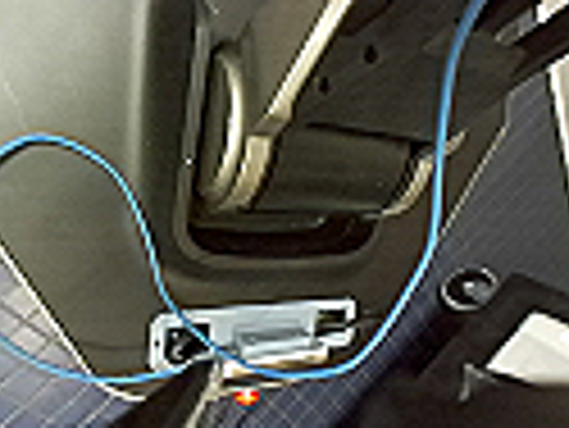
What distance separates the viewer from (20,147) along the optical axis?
0.27 meters

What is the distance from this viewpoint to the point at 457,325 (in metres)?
1.17

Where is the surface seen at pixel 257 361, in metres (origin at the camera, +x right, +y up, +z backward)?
(-0.025, -0.132, -0.358)

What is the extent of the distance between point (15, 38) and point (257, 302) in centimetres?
28.0

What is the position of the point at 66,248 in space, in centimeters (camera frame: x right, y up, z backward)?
(-16.1, -2.5, -29.2)

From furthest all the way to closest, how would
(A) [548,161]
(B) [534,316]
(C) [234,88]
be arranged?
(A) [548,161]
(B) [534,316]
(C) [234,88]

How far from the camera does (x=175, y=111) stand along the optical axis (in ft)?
1.02

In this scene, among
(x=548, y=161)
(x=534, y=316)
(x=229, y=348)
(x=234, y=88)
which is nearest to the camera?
(x=234, y=88)

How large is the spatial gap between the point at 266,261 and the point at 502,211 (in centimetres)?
100.6

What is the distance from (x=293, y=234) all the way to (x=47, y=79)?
0.26 meters

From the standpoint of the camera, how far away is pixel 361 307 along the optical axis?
458 millimetres

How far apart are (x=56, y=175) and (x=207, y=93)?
12.3cm

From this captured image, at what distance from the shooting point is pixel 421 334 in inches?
42.94

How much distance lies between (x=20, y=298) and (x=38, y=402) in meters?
0.19

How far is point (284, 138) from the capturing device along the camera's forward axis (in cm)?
26.9

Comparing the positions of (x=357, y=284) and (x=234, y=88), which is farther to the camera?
(x=357, y=284)

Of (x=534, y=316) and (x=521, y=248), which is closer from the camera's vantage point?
(x=534, y=316)

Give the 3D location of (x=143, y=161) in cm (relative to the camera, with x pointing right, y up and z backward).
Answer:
(-11.1, 4.1, -31.6)

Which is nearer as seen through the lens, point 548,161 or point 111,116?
point 111,116

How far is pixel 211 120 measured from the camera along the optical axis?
0.29 metres

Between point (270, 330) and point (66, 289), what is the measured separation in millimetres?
187

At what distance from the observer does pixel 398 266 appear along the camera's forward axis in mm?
474

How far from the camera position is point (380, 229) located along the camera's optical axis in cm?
41.8
